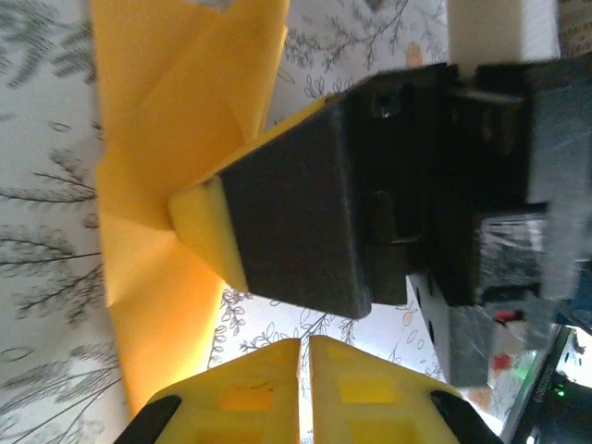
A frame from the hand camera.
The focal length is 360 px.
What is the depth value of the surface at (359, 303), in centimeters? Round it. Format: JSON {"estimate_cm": 10}
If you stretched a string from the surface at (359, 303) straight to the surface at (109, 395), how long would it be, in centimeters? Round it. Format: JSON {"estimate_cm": 8}
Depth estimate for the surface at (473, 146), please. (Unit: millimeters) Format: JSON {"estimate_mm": 76}
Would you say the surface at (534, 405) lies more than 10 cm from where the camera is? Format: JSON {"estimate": true}
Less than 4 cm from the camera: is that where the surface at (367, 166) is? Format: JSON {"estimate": false}
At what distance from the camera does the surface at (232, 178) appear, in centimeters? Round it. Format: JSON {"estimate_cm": 9}
